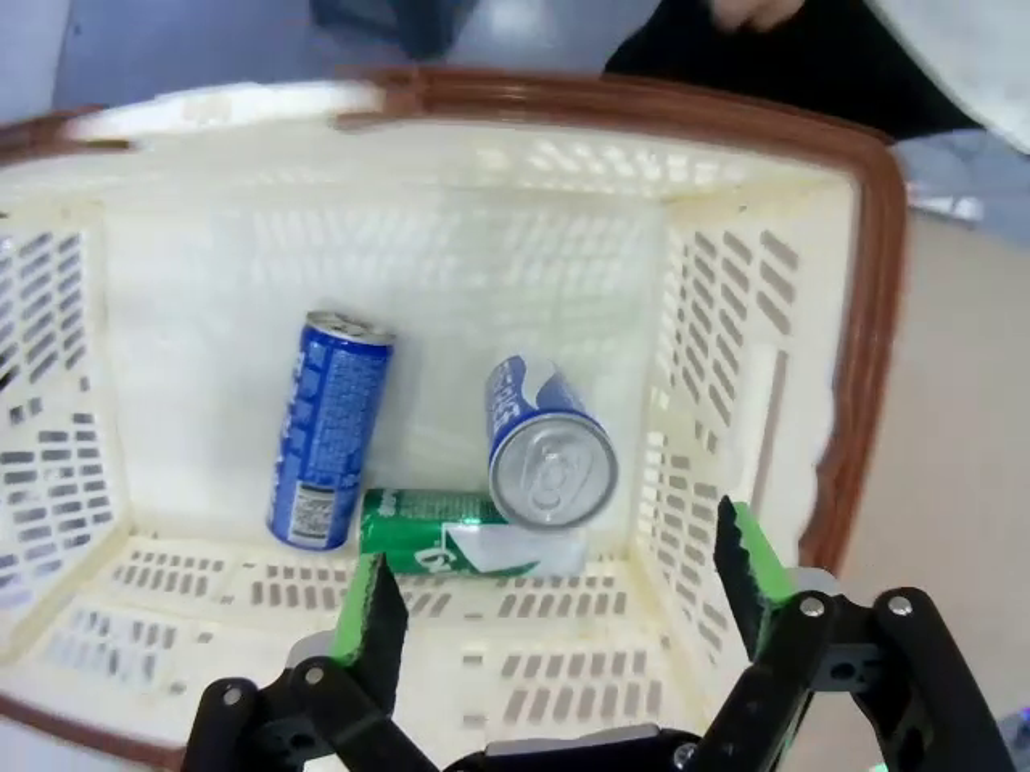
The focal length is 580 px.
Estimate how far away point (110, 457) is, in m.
0.338
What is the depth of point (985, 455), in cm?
39.5
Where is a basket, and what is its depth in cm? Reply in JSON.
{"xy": [678, 242], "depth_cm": 31.1}
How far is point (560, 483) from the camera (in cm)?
22.9
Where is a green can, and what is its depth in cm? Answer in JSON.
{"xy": [430, 531], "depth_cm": 32.4}
